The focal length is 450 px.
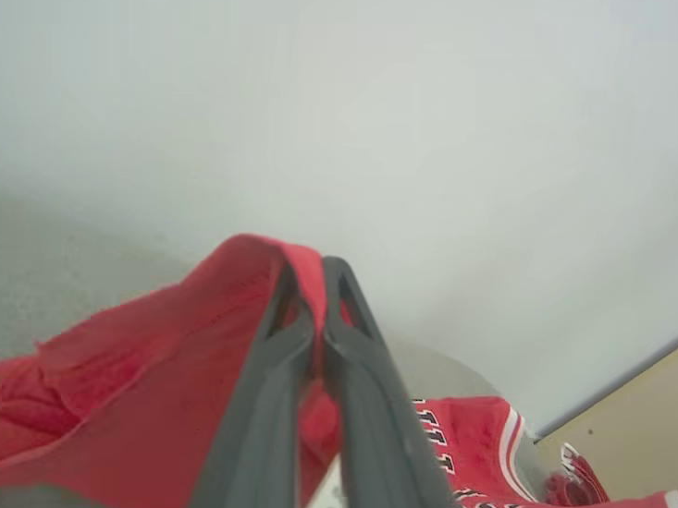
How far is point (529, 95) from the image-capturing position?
2.023 feet

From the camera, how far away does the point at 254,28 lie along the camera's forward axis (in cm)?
44.2

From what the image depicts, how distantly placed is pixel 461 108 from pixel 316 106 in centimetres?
19.7

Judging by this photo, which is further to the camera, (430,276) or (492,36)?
(430,276)

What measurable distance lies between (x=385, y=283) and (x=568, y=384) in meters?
0.756

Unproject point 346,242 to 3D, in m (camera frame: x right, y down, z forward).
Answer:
(0.010, -0.017, 0.647)

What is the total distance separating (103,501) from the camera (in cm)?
18.5

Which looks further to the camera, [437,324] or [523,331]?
[523,331]

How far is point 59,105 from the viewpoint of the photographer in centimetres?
41.3

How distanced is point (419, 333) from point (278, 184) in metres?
0.430

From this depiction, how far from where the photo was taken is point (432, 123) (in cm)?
58.5

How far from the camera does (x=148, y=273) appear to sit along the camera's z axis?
13.58 inches

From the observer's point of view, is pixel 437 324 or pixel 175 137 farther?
pixel 437 324

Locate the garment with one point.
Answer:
[94, 404]

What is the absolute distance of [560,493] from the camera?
495mm

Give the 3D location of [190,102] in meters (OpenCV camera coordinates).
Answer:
(-0.157, -0.160, 0.458)

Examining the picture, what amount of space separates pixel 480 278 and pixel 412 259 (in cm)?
16.2

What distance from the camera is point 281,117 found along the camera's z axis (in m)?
0.506
